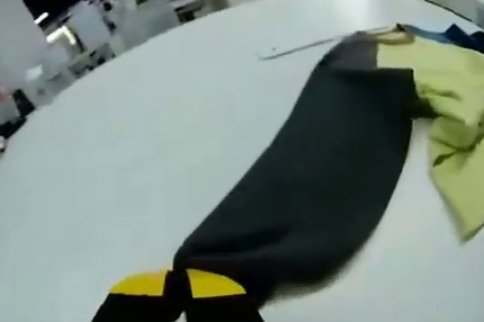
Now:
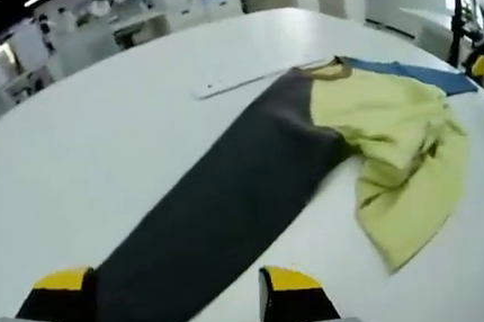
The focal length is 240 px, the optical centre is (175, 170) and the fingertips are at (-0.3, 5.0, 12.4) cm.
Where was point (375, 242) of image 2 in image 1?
[448, 203]
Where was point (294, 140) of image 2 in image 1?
[365, 98]
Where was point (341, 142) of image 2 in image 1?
[410, 100]
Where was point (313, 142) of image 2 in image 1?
[383, 100]
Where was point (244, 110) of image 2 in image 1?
[316, 68]
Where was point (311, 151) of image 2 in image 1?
[382, 109]
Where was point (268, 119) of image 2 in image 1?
[337, 77]
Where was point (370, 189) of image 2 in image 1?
[441, 148]
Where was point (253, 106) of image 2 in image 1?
[324, 64]
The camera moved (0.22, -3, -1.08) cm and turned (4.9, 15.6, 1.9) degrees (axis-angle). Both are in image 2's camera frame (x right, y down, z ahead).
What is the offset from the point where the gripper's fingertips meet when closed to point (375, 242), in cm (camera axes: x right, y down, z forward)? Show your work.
Match in image 1: (448, 203)
Lens distortion: too large to triangulate
Depth by eye ≈ 13.7 cm
Right of the camera ≈ 16.3 cm
Down from the camera ≈ 5.9 cm
From the fingertips = (right, down, depth) - fingertips = (16.3, 5.9, 13.7) - (-0.3, 5.0, 12.4) = (16.6, 0.9, 1.3) cm
Would closing now pinch that exact spot? no
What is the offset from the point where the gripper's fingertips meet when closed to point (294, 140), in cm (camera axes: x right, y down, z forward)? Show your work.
Match in image 1: (365, 98)
Lens distortion: too large to triangulate
Depth by eye ≈ 24.0 cm
Right of the camera ≈ 13.1 cm
Down from the camera ≈ -3.4 cm
From the fingertips = (right, down, depth) - fingertips = (13.1, -3.4, 24.0) - (-0.3, 5.0, 12.4) = (13.4, -8.4, 11.6) cm
Would closing now pinch that exact spot? no
